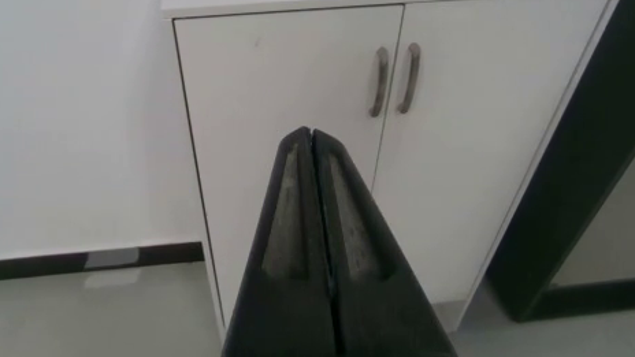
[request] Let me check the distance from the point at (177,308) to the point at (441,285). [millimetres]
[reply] Straight line: 558mm.
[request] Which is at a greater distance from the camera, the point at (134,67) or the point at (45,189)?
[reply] The point at (45,189), by depth.
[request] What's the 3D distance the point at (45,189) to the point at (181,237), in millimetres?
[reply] About 304mm, straight-line.
